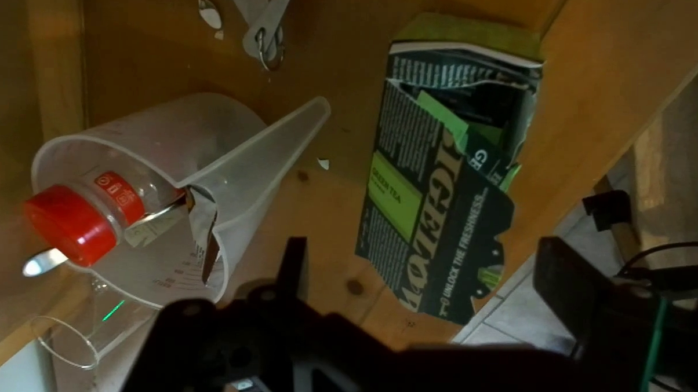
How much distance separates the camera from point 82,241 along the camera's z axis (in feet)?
0.83

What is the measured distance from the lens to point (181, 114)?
287mm

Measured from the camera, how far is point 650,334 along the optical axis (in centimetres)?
9.1

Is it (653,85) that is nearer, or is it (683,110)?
(653,85)

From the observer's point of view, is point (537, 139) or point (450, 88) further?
point (537, 139)

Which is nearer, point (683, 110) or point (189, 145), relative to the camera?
point (189, 145)

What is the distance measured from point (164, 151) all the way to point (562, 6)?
241 mm

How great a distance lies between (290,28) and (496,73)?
16.2 centimetres

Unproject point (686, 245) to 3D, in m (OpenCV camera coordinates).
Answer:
(0.293, 0.043, 0.373)

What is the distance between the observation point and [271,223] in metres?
0.40

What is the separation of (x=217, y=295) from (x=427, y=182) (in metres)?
0.16

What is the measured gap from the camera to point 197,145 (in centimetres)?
26.9

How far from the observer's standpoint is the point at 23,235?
384 millimetres

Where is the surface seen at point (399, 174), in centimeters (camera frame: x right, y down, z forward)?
(2.4, -1.0, 20.2)

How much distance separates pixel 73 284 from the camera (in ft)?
1.50

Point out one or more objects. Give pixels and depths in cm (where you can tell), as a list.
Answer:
- red-capped bottle [72,225]: 24.8 cm
- clear plastic jug [162,135]

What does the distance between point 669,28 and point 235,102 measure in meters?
0.28

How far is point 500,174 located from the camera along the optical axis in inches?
8.76
